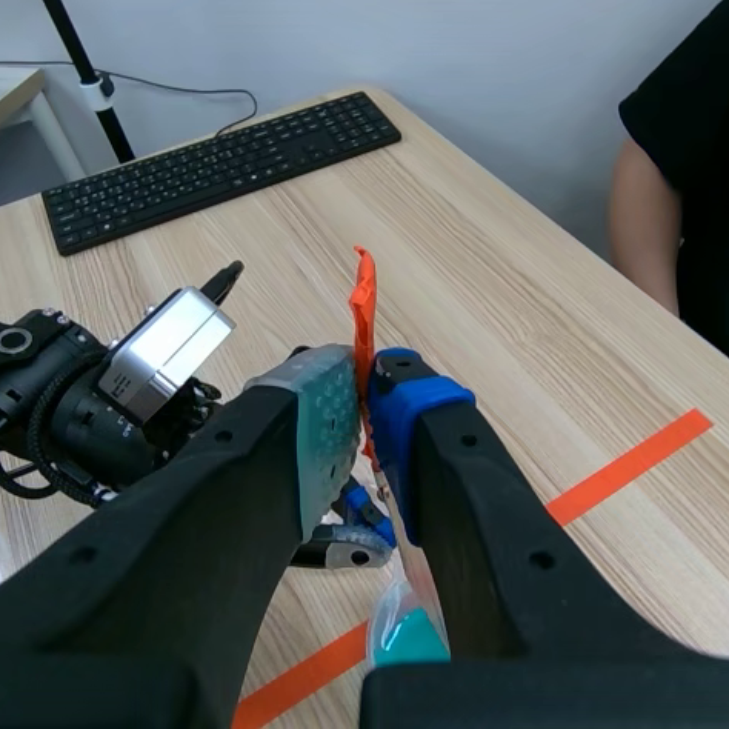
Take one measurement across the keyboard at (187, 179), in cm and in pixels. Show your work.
Real size ≈ 41.6 cm
Edges: (49, 226), (383, 114)
Size in the image = √((383 - 49)² + (226 - 114)²) = 352 px
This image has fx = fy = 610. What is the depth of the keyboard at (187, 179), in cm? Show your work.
Depth = focal length · real size / size in the image = 610 · 41.6 / 352 = 72.1 cm
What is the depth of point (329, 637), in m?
0.392
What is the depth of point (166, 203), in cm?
67.9
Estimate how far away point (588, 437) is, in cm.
48.0
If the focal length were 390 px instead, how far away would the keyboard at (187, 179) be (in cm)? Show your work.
Depth = focal length · real size / size in the image = 390 · 41.6 / 352 = 46.1 cm
